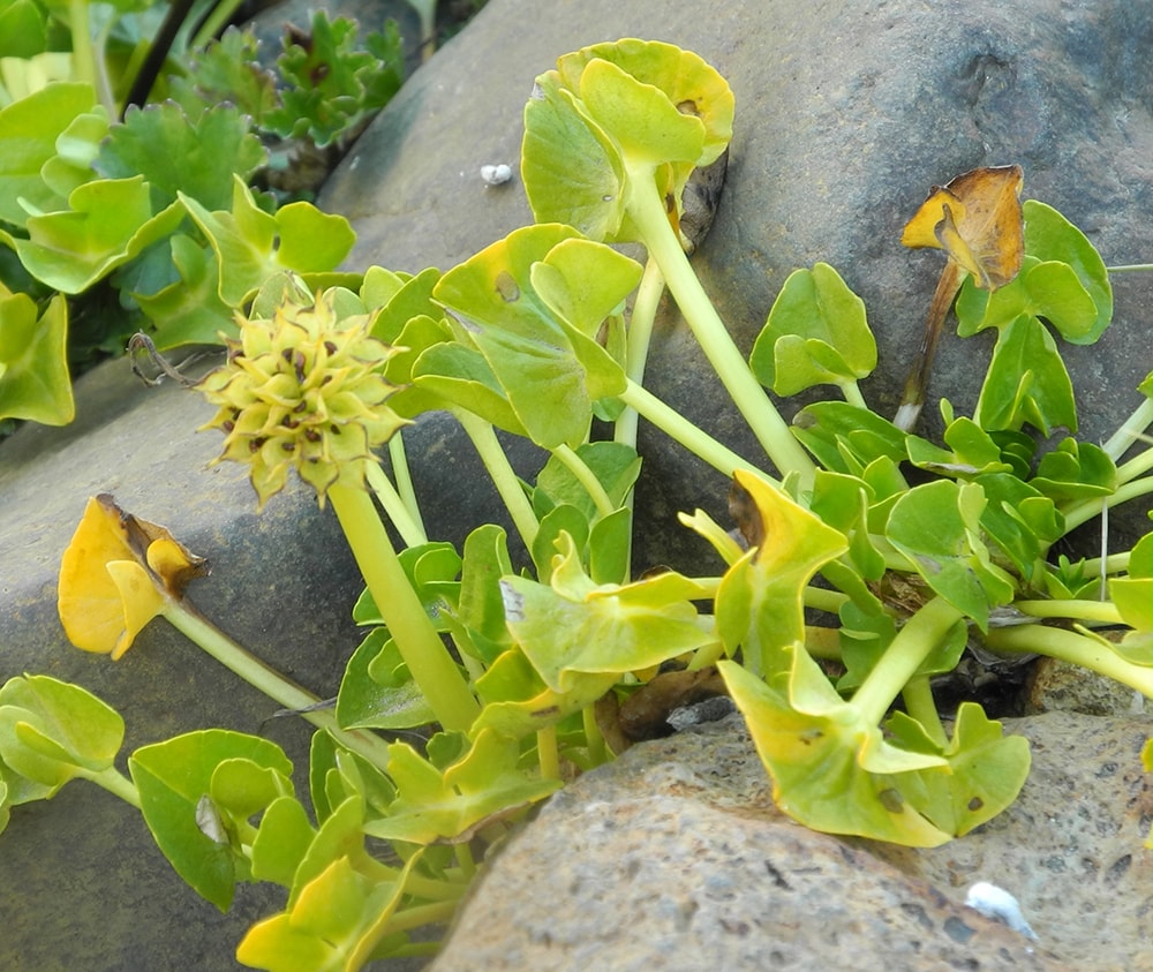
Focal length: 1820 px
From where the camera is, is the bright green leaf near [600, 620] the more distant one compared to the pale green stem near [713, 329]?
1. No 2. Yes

1.

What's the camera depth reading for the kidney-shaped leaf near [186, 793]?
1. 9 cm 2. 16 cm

2.

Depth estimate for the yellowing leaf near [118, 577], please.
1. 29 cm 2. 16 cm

2.

